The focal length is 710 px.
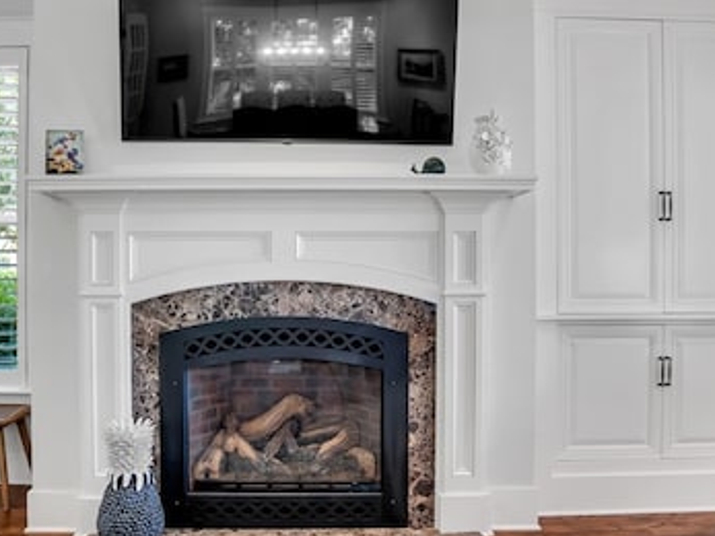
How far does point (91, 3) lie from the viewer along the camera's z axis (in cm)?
302

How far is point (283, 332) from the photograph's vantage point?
3083mm

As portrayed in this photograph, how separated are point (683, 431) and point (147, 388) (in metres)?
2.53

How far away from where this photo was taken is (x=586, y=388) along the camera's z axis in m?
3.48

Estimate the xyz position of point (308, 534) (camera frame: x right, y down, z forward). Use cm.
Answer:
(-21, 112, 299)

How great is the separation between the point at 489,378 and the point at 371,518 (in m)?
0.79

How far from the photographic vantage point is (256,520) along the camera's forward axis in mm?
3055

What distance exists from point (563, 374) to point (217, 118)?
2.00m

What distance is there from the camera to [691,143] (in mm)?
3510

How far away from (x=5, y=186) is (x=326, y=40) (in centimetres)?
194

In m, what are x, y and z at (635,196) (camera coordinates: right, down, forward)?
(1.32, -0.34, 3.49)

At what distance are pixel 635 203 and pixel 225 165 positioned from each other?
1.95m

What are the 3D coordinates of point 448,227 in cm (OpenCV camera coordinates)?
(38, -17, 308)

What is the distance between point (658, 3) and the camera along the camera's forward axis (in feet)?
11.5

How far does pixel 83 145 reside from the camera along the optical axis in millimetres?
3014

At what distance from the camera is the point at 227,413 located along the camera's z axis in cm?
315

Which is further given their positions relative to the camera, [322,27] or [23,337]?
[23,337]

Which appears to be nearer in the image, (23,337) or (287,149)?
(287,149)

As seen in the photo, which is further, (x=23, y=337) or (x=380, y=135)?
(x=23, y=337)

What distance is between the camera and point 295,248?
10.0 feet

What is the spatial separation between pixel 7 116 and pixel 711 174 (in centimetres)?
358
